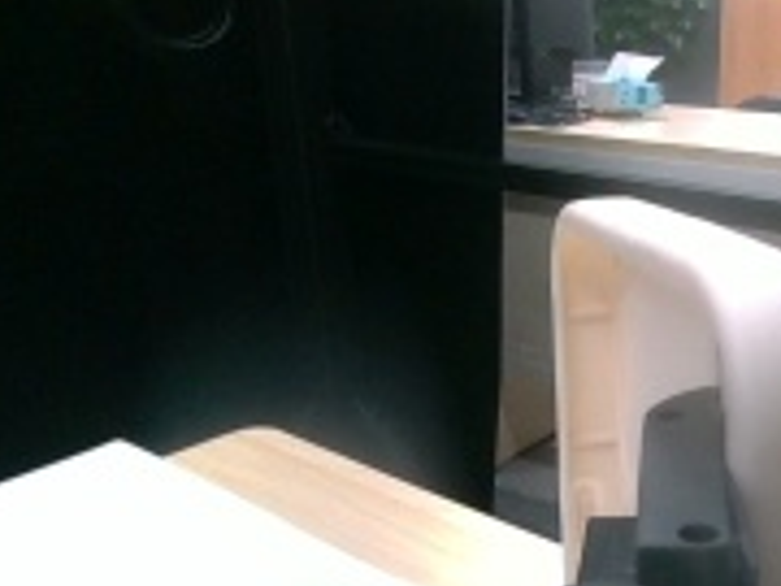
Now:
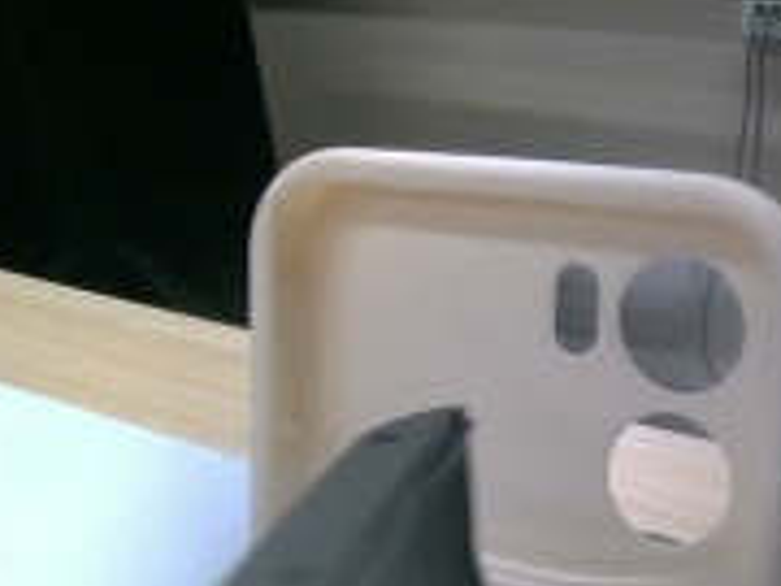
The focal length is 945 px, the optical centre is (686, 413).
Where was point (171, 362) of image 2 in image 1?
[483, 557]
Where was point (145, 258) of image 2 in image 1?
[374, 411]
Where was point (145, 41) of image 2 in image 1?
[415, 238]
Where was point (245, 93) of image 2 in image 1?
[488, 287]
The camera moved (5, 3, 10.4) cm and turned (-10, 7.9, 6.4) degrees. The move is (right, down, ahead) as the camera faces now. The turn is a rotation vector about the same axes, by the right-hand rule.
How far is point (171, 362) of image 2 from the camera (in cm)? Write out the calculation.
Same point in image 1: (483, 557)
Lens distortion: small
Without the rotation = (483, 557) rotated by (10, -7.9, -6.4) degrees = (354, 423)
Disparity in x = 354 - 171 = 183 px
Pixels from centre = 354 - 686 = -332 px
Depth = (focal length × move right - pixels from centre × move ahead) / disparity = (945 × 5 - (-332) × 10.4) / 183 = (4725 - (-3452.8)) / 183 = 8177.8 / 183 = 44.7 cm
